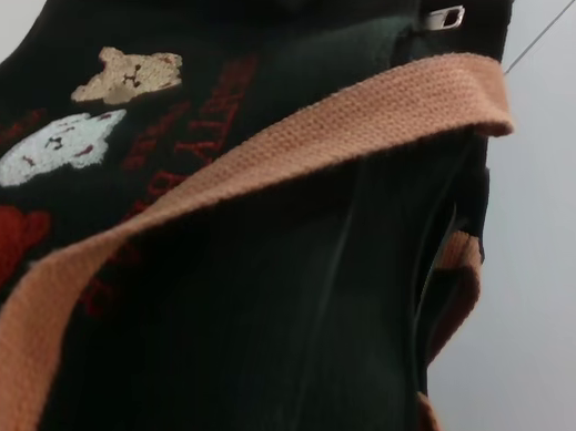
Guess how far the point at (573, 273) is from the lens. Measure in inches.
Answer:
In this image, the depth of the point at (573, 273) is roughly 23.5 inches.
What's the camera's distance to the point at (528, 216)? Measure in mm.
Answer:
The point at (528, 216) sits 632 millimeters from the camera.
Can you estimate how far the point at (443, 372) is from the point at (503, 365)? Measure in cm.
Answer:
The point at (443, 372) lies at a distance from the point at (503, 365) of about 5.1 centimeters.
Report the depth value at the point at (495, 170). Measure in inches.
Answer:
The depth of the point at (495, 170) is 26.2 inches.
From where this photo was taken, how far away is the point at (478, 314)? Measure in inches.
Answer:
From where the picture was taken, the point at (478, 314) is about 23.8 inches away.
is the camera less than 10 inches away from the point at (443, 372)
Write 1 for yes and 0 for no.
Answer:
0
